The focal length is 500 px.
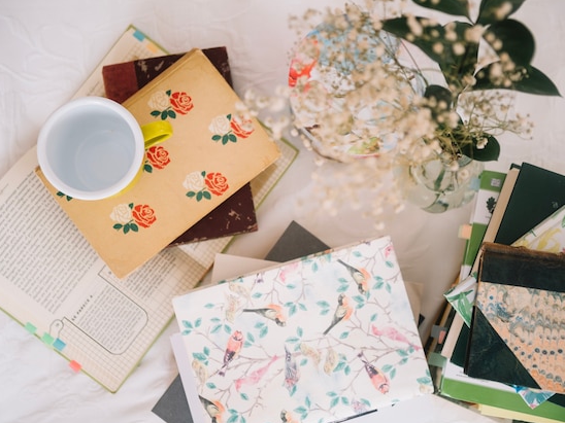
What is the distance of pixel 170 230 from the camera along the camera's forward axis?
2.33 ft

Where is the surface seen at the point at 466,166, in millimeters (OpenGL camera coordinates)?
(228, 56, -619)

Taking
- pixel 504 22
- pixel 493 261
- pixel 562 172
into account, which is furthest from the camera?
pixel 562 172

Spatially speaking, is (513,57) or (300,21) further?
(300,21)

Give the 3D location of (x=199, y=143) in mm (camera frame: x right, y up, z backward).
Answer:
(-117, 96, -713)

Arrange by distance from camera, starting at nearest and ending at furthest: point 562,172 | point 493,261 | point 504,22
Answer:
point 504,22 < point 493,261 < point 562,172

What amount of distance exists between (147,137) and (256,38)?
0.25m

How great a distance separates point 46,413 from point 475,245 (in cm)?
67

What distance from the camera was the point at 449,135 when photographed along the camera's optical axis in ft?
1.77

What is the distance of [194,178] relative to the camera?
711mm

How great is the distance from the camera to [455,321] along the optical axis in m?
0.64

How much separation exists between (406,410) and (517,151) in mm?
420

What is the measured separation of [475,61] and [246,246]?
436mm

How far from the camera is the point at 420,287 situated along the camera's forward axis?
74 cm

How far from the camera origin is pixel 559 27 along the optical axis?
76cm

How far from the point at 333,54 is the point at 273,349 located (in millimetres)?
381

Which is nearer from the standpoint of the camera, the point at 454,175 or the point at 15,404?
the point at 454,175

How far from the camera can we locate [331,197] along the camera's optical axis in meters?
0.47

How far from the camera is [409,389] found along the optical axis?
0.66 m

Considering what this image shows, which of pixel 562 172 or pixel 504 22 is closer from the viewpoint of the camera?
pixel 504 22

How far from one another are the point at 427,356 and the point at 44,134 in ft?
1.97

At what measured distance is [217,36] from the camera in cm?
79

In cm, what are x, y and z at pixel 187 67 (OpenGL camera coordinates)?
(-13, 20, -72)
